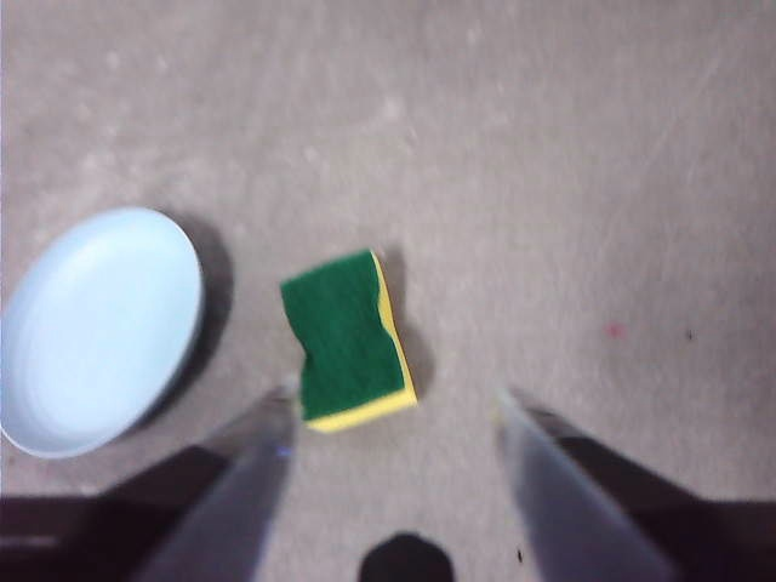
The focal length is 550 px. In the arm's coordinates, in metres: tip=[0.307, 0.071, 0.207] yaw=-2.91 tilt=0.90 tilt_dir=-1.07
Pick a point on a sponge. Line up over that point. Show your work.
Sponge: pixel (357, 381)
Going straight down, the gripper lands at: (508, 497)
Offset right in the image ≈ -0.077 m
Offset up in the image ≈ 0.061 m
Image right, in the arm's axes = (cos(yaw), sin(yaw)) = (cos(-2.91), sin(-2.91)) = (-0.973, -0.230)
Image up, in the arm's axes = (-sin(yaw), cos(yaw)) = (0.230, -0.973)
Move = offset right × image right + offset up × image up = -0.077 × (-0.973, -0.230) + 0.061 × (0.230, -0.973) = (0.089, -0.042) m
Target = tip + move = (0.307, 0.071) + (0.089, -0.042) = (0.396, 0.029) m
Distance to move = √(0.089² + (-0.042)²) = 0.098 m
Lined up already (within 0.02 m)? 0.098 ≥ 0.02, so no
